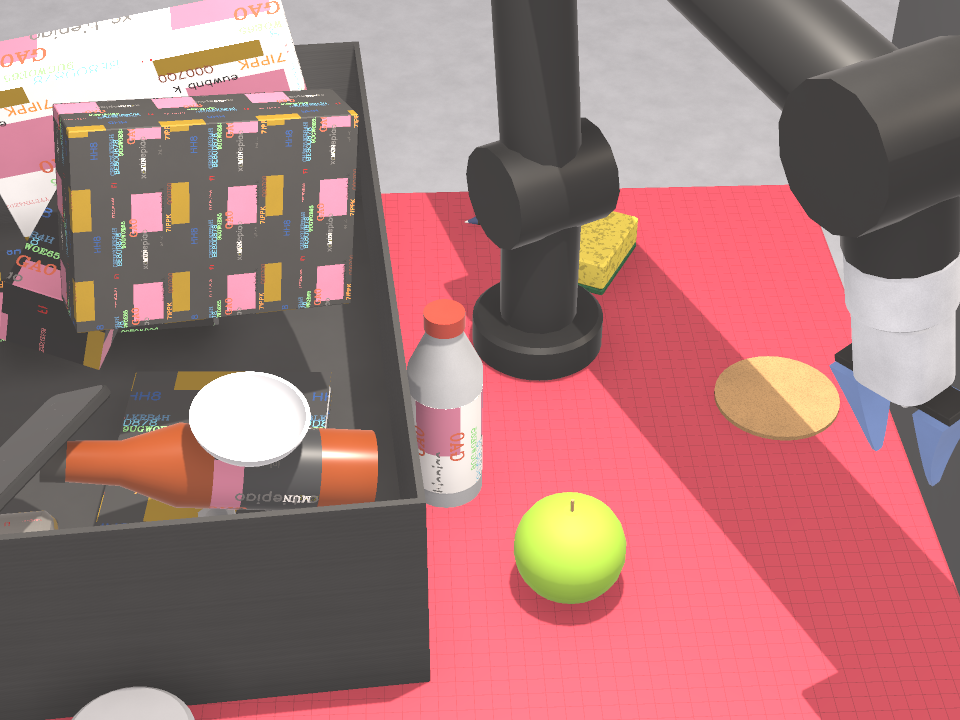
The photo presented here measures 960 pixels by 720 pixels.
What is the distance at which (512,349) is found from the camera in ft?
4.288

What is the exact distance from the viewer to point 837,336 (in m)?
1.374

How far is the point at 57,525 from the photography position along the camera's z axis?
113.7 cm

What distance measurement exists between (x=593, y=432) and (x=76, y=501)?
40.9cm

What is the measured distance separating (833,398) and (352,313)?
1.378ft

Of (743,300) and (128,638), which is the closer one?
(128,638)

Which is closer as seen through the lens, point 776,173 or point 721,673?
point 721,673

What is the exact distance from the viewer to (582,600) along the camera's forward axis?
3.633 feet

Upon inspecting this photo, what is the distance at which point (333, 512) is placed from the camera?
38.00 inches

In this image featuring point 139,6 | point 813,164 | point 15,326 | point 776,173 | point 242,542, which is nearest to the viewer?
point 813,164

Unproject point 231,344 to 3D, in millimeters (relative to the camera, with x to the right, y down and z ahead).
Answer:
(-213, -13, 1357)

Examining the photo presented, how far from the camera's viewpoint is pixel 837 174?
80.8cm

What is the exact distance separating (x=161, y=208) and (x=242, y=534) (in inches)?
10.33

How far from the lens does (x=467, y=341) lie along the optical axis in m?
1.139

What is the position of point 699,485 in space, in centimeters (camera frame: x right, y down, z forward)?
(17.1, 9.8, 122.8)

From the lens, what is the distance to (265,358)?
1.342 meters

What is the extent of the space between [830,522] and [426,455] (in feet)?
1.019
